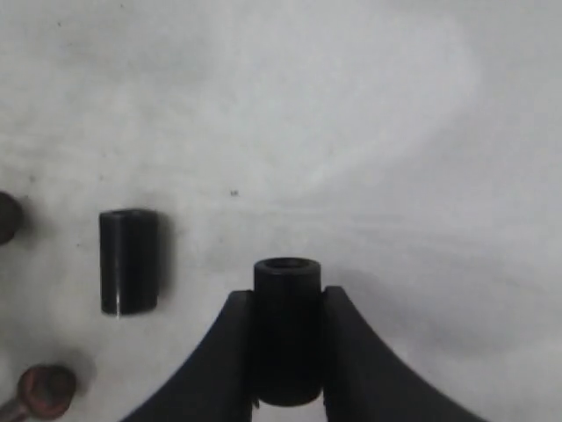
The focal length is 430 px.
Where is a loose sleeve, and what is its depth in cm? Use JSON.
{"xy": [129, 261], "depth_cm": 16.6}
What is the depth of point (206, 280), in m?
0.181
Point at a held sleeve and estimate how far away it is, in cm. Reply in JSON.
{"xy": [288, 280], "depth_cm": 10.5}
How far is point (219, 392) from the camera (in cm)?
7.3
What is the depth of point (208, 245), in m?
0.180
